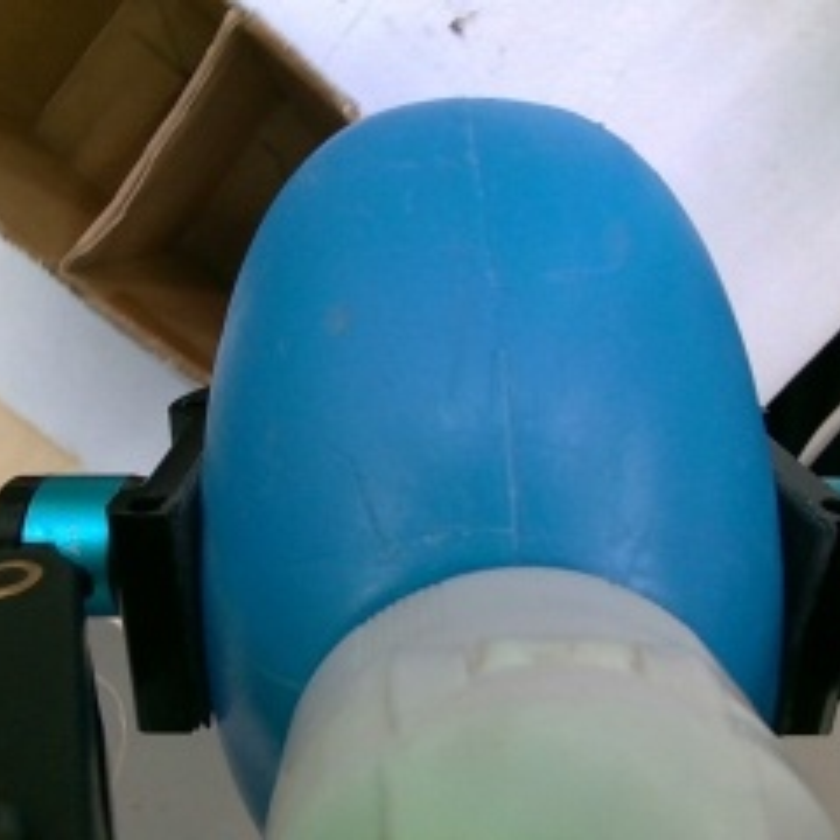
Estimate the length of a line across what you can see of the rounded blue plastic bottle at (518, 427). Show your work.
Physical span ≈ 6.2 cm
Edges: (203, 490), (749, 381)
Span in pixels = √((749 - 203)² + (490 - 381)²) = 557 px
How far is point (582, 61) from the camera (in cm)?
37.5
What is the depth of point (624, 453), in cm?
7.5
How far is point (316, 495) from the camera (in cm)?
7.4
